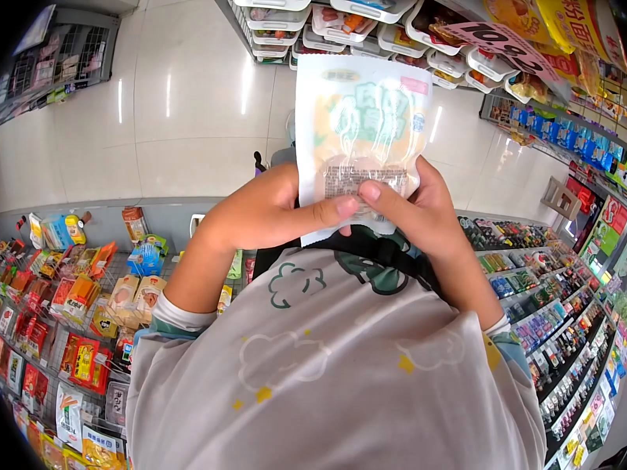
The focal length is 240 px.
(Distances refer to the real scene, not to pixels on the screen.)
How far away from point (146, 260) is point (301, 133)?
48.55 inches

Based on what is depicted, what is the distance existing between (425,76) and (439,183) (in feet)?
0.324

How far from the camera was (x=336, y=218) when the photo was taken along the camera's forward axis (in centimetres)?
18.5

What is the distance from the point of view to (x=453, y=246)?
211 mm

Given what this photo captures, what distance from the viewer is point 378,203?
18.4 centimetres

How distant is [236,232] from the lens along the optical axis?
207 millimetres

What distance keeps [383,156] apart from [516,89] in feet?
1.766

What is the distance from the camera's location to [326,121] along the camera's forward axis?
6.37 inches

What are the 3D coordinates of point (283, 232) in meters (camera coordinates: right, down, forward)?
(-0.025, -0.002, 0.196)

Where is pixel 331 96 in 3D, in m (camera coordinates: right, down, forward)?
(0.011, -0.099, 0.152)

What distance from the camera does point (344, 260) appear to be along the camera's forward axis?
26.7 centimetres

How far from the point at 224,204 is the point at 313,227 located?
9.5 centimetres

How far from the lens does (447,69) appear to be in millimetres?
448

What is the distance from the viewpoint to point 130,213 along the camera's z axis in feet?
3.570

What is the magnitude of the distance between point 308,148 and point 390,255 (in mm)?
166

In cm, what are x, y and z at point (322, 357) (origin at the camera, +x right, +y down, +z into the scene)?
(0.6, 9.6, 17.2)

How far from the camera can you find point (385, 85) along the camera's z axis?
0.149m
